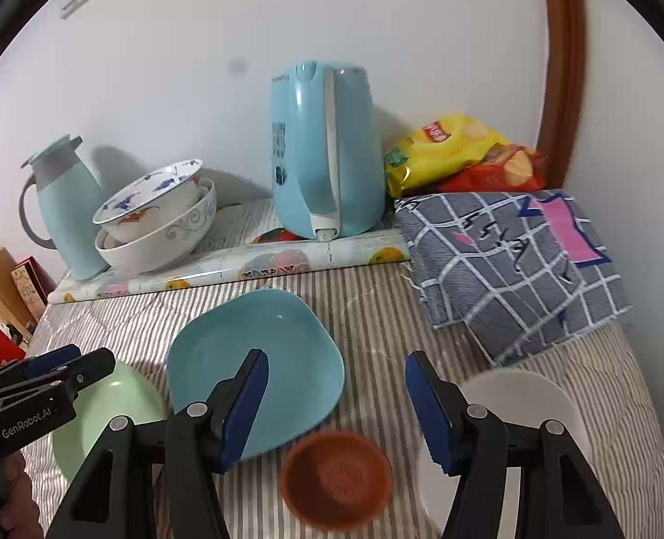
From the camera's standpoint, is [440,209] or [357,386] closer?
[357,386]

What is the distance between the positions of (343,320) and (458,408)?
19.4 cm

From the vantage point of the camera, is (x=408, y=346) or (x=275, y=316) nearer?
(x=408, y=346)

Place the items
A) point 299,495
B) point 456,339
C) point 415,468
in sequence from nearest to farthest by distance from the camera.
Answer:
point 299,495, point 415,468, point 456,339

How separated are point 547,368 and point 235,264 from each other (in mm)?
341

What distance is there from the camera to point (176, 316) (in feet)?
0.929

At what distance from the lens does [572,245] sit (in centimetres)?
23.4

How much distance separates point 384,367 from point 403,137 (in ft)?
1.070

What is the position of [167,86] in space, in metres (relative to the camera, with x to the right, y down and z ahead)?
(-0.251, -0.283, 0.307)

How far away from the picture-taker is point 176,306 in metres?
0.293

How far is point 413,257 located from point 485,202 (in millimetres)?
101

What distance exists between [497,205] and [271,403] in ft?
0.946

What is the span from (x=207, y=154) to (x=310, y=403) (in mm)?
396

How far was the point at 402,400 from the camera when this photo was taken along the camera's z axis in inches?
7.90

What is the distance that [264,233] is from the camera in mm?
376

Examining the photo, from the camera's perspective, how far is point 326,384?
201 mm

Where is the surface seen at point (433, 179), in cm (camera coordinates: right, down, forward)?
(13.1, -12.0, 33.9)

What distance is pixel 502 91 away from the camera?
0.344m

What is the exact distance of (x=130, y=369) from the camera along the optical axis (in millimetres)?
200

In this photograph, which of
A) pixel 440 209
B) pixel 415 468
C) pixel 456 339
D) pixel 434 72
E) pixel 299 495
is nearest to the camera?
pixel 299 495

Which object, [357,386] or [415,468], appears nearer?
[415,468]

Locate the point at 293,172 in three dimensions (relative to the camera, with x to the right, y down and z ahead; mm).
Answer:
(-41, -104, 287)

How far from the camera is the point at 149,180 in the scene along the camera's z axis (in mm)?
378
